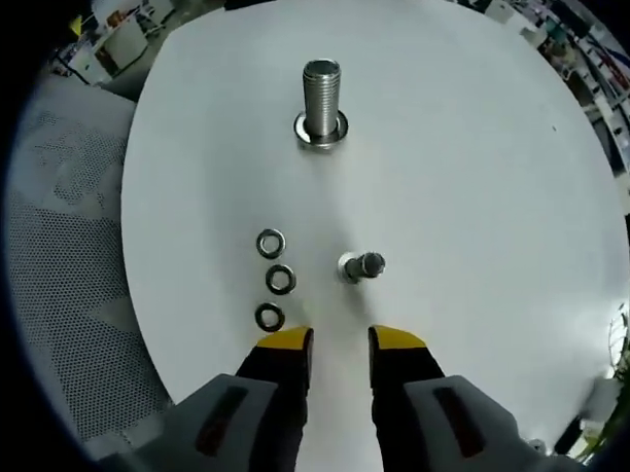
(1) distance from camera to point (x=355, y=172) (cm)?
Solution: That's 14.7 cm.
(2) i need the depth for the white table at pixel (x=480, y=171)
Report lengths in cm.
Solution: Roughly 14.5 cm from the viewpoint.
(3) For this image, determine the depth of point (x=278, y=157). Report lengths in cm.
Solution: 15.0 cm.
(4) Tell me how far into the scene the large threaded stud at pixel (x=321, y=101) sits, measured from the camera. Report lengths in cm.
Solution: The large threaded stud at pixel (x=321, y=101) sits about 10.2 cm away.
(5) Is the camera closer to point (x=389, y=348) than to the washer at pixel (x=280, y=291)?
Solution: yes
